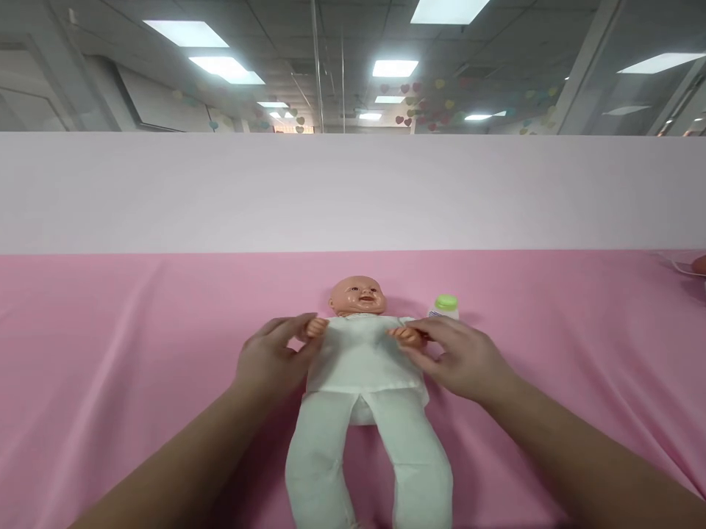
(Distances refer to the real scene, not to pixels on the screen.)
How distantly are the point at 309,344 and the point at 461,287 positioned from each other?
0.517 meters

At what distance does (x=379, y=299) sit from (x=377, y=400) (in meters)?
0.209

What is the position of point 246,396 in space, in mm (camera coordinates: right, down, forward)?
(-115, 191, 258)

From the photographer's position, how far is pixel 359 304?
0.423 m

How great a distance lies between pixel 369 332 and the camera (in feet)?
1.278

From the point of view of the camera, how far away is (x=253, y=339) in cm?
30.3

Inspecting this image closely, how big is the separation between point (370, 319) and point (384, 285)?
26.5 centimetres

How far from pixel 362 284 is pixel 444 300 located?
0.534 feet

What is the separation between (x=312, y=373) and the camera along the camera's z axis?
341 millimetres

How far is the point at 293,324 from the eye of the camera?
0.314m

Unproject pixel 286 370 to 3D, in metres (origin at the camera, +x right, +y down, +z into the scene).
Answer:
(-0.080, 0.170, 0.285)

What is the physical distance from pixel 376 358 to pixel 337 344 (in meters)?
0.070

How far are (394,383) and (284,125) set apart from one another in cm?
747.2

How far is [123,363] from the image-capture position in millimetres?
422

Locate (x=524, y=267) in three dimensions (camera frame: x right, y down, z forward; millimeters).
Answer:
(610, 15, 822)

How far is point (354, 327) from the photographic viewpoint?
15.81 inches

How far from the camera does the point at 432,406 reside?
0.333 meters

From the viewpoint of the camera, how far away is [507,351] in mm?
423
